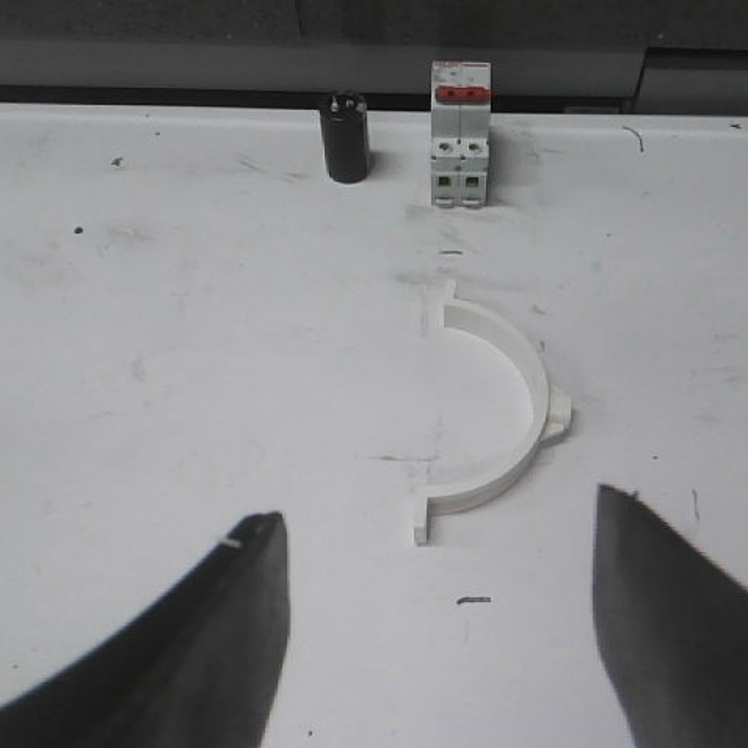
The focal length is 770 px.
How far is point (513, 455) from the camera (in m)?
0.377
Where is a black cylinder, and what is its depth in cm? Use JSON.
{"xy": [344, 108], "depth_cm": 47.5}
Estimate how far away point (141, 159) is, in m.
0.526
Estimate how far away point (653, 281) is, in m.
0.461
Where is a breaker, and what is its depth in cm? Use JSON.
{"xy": [461, 85], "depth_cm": 45.9}
